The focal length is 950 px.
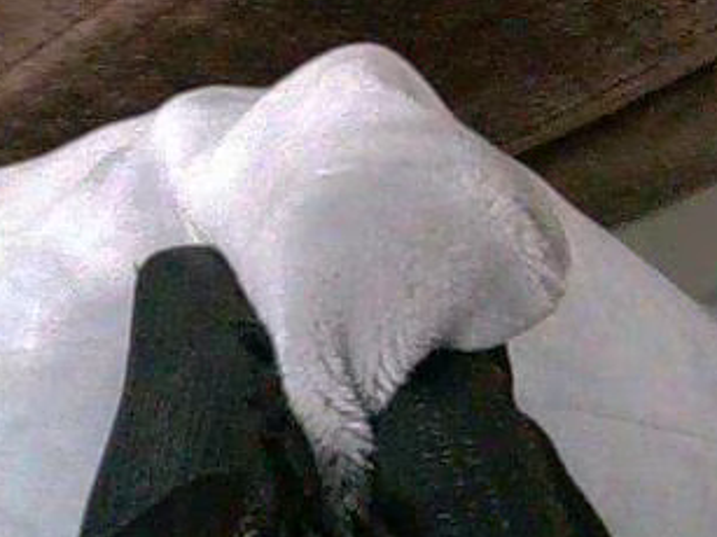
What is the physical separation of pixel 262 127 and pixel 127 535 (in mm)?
48

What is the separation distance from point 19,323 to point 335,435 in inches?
2.72

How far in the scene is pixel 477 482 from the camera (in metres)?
0.064

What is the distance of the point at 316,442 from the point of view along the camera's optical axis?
68mm

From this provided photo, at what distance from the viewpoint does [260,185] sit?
8.2cm

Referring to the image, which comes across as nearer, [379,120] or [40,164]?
[379,120]

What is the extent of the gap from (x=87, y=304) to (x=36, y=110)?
9.3 cm

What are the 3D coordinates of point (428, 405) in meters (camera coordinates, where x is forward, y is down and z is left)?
(0.068, 0.009, -0.005)

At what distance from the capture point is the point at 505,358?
0.242ft

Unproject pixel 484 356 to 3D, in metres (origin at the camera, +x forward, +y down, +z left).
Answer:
(0.072, 0.006, -0.009)

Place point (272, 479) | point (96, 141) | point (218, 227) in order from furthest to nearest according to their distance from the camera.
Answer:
point (96, 141) → point (218, 227) → point (272, 479)

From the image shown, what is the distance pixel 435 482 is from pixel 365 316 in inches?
0.49

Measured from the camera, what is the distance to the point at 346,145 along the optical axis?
0.076m

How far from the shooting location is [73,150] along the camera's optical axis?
0.154 metres

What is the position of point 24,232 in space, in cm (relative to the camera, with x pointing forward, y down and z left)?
(13.2, -0.5, 4.9)

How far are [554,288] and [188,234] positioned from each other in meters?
0.047

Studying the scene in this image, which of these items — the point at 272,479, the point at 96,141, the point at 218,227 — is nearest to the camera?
the point at 272,479

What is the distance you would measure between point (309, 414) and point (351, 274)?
0.035ft

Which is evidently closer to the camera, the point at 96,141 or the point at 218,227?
the point at 218,227

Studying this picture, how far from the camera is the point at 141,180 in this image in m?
0.123

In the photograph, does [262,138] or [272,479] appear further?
[262,138]

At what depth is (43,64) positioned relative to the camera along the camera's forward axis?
18.0 centimetres

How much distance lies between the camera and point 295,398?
0.068m
